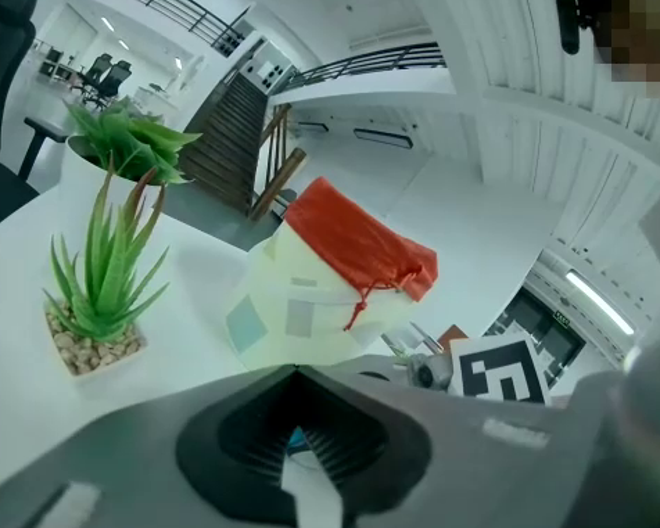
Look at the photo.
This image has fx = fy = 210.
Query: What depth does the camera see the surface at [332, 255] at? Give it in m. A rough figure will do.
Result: 0.17 m.
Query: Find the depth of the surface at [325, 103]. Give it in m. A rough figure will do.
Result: 2.87 m.
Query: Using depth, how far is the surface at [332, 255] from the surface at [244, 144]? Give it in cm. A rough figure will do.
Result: 376 cm.
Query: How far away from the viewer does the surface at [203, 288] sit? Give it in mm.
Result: 236 mm.
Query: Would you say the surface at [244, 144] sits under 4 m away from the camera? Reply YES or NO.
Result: YES.
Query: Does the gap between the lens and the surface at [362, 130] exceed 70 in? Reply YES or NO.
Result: YES.
